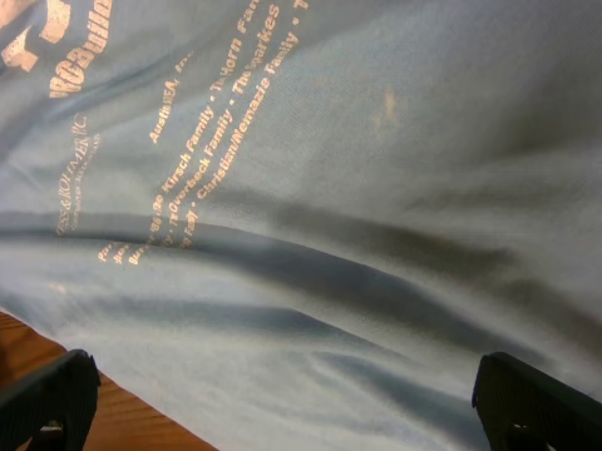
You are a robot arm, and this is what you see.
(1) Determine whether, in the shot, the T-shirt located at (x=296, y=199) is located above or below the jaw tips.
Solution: above
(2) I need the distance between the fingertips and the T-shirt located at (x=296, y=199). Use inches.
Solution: approx 3 inches
